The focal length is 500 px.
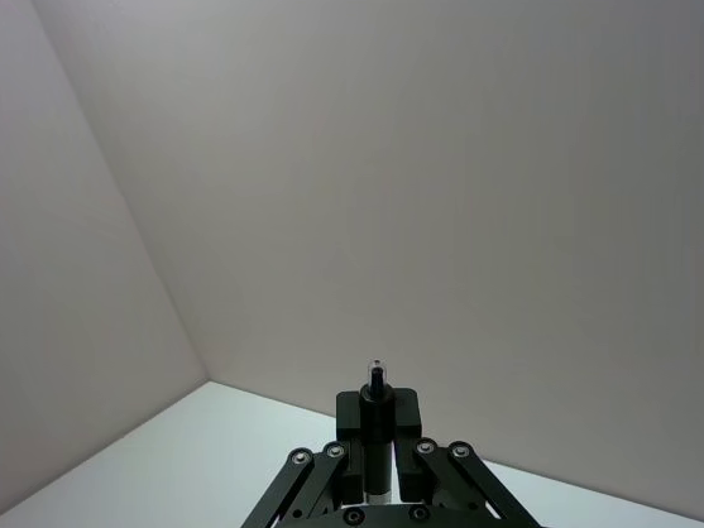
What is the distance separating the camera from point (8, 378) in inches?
26.27

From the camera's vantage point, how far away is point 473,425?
502mm

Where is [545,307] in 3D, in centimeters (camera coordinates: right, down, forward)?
(15.0, 3.4, 38.0)

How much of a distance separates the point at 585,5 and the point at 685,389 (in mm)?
261

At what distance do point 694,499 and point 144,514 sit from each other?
57.4cm

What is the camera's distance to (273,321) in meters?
0.664

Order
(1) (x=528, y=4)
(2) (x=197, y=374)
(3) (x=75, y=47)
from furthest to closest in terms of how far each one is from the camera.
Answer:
(2) (x=197, y=374), (3) (x=75, y=47), (1) (x=528, y=4)

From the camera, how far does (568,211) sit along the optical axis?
1.089 ft

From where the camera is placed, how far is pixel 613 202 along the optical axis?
30.9 centimetres

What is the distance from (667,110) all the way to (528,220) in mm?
114

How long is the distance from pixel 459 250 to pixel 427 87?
13.3 centimetres

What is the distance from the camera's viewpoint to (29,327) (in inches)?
26.85

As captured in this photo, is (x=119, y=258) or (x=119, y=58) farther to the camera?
(x=119, y=258)

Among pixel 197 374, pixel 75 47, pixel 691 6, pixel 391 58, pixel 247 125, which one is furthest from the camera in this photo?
pixel 197 374

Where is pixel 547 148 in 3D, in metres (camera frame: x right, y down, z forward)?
(0.129, -0.076, 0.320)

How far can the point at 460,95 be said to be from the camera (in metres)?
0.343

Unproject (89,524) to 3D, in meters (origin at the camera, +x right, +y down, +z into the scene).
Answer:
(-0.321, 0.320, 0.618)

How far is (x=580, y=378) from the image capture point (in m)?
0.389

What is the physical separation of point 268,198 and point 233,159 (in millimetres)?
60

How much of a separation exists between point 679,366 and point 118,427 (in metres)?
0.750

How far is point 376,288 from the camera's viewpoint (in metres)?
0.503

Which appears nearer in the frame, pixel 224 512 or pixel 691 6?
pixel 691 6
